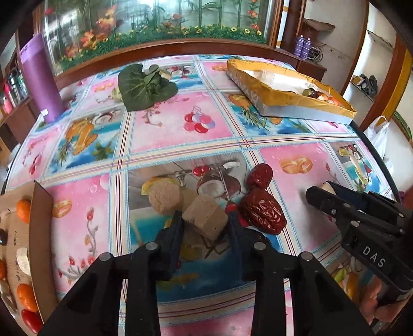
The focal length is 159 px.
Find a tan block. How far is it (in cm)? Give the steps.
Pixel: (205, 217)
Opposite edges: (191, 202), (223, 230)
Span in pixels = sqrt((223 - 191)^2 + (230 - 202)^2) = 43 px
Real span ≈ 2.9 cm
Depth = focal length * real span / span in pixels = 159 * 2.9 / 43 = 10.7 cm
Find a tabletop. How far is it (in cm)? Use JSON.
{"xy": [165, 129], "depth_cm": 18.8}
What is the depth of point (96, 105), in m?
0.231
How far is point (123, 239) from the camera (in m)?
0.113
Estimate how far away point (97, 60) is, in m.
0.664
